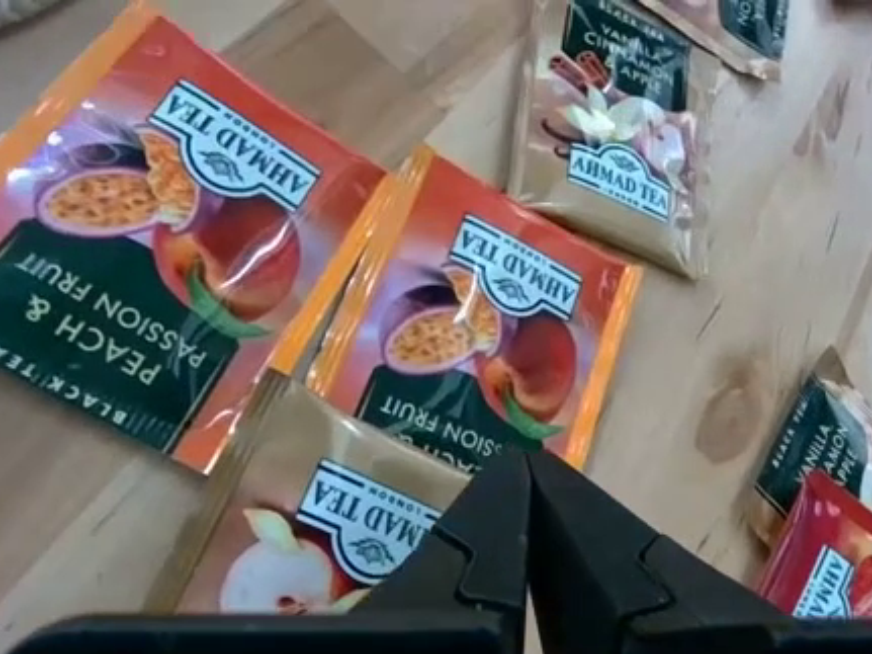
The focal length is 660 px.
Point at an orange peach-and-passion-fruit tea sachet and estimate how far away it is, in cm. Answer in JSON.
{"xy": [130, 260], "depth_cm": 11.9}
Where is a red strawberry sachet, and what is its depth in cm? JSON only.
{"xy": [848, 569], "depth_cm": 17.1}
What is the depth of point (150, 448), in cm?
11.8
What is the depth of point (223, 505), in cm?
11.7
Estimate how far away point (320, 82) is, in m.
0.148
